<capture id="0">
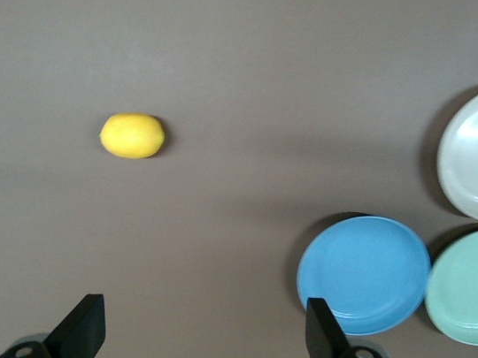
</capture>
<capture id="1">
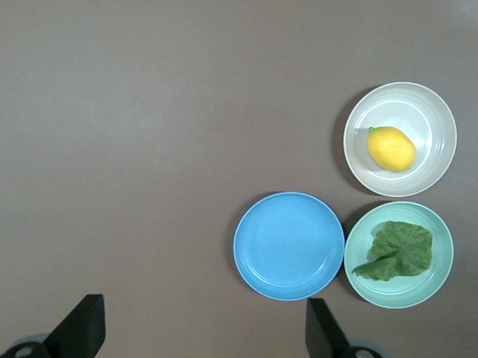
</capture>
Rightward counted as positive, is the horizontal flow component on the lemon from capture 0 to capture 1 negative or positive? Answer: positive
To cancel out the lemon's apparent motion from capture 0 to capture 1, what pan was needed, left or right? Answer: right
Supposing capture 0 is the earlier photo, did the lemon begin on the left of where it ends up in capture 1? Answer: yes
